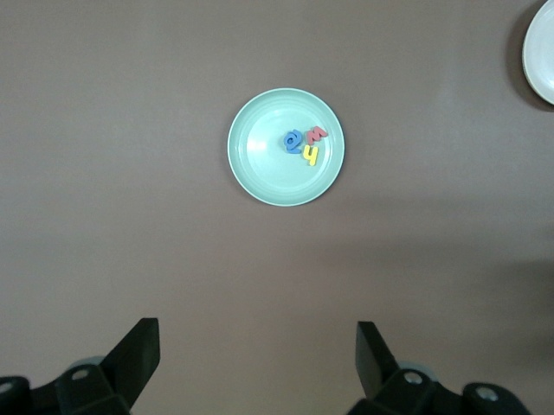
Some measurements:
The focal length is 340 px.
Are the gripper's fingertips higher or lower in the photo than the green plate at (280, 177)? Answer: Lower.
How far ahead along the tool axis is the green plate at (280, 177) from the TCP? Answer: 441 mm.
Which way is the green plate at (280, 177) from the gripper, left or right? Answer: Right.
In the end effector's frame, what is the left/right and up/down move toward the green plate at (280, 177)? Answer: 10 mm to the right / 83 mm up.
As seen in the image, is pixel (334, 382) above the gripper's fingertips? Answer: No.
